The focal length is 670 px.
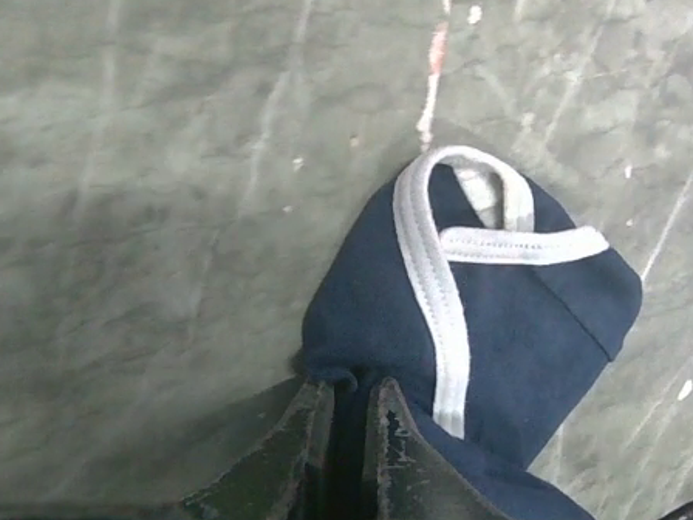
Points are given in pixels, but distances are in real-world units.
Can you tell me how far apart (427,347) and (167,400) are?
0.181 ft

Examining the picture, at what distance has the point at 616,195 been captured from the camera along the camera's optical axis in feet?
0.650

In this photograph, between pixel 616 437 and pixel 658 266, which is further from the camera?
pixel 616 437

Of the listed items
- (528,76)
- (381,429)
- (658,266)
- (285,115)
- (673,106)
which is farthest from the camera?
(658,266)

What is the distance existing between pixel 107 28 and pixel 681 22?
161 mm

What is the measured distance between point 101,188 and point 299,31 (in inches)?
1.75

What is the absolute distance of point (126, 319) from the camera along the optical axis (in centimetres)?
12.0

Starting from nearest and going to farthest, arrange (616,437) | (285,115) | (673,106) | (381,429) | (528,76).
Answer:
(381,429) < (285,115) < (528,76) < (673,106) < (616,437)

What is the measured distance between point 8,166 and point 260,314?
0.174ft

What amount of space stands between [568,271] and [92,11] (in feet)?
0.406

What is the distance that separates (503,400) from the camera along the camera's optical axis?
173 mm

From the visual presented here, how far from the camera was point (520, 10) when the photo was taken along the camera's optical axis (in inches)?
6.05

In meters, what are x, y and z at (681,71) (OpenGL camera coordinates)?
(0.101, 0.056, -0.199)

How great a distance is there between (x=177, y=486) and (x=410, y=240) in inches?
2.77

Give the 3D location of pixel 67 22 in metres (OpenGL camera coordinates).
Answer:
(-0.041, 0.034, -0.102)

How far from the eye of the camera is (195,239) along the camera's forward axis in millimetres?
124

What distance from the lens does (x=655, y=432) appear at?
0.268 metres

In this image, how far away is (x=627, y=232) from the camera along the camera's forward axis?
208 millimetres

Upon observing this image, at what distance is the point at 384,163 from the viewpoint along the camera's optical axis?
0.471 ft

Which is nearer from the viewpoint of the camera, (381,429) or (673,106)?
(381,429)

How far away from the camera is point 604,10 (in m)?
0.170

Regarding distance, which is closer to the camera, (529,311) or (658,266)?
(529,311)

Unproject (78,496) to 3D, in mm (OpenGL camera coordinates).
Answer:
(-49, -44, -122)
